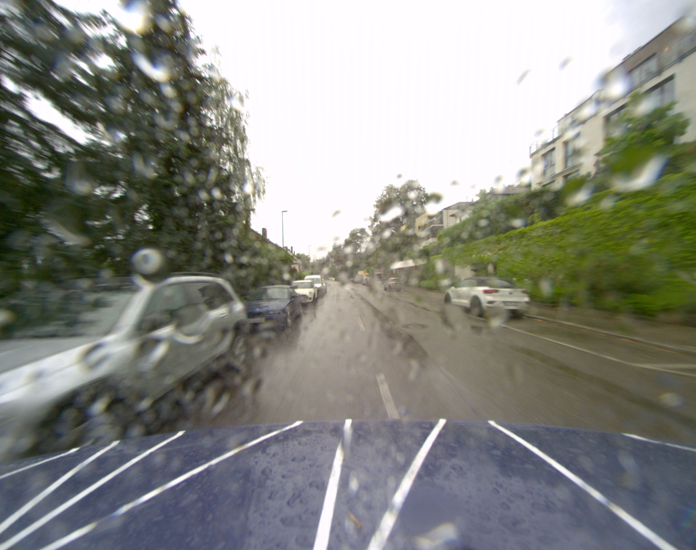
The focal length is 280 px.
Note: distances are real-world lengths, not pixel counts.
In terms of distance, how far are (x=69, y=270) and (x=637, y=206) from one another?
17257 mm

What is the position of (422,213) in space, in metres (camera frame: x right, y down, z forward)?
(19.68, -15.93, 73.29)

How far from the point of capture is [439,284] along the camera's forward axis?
2527 centimetres

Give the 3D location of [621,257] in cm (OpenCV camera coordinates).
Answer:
(890, -57, 900)

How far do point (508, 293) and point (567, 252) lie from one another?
6422 mm

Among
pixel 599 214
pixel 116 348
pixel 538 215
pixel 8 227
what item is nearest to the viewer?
pixel 116 348

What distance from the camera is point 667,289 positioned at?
9.01 metres

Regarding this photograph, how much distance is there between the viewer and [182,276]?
10794 millimetres

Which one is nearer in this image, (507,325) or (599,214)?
(507,325)

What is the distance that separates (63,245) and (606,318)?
15.6 meters

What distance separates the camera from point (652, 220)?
951 centimetres

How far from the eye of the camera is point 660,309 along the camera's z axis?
777 cm

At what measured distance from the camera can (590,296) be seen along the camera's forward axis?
9.62m

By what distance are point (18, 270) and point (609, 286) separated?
1531cm

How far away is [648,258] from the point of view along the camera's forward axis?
9609mm

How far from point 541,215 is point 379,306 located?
10209mm

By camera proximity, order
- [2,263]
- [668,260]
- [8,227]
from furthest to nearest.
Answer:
[668,260] → [8,227] → [2,263]

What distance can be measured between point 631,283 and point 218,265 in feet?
49.7

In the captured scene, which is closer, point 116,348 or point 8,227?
point 116,348

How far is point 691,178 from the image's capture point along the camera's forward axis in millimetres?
8512

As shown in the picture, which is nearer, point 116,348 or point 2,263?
point 116,348

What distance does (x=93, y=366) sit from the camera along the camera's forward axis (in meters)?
2.20

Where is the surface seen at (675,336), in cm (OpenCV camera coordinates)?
(808, 152, 678)
